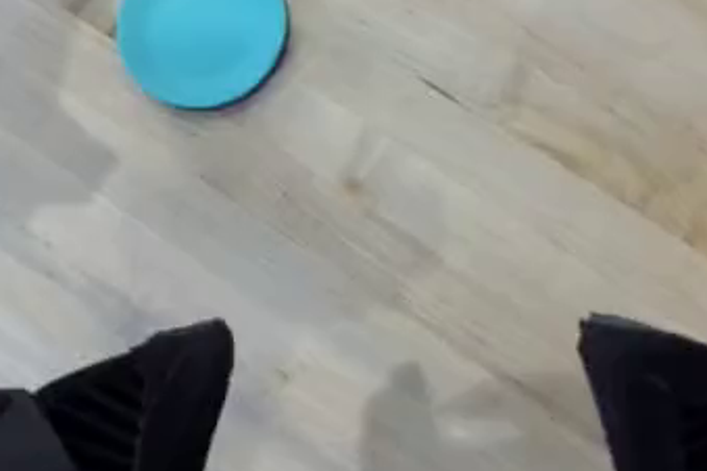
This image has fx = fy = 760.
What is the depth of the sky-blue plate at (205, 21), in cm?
51.7
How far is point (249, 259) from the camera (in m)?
0.50
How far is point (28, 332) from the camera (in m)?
0.50
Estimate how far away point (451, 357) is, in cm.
48.3
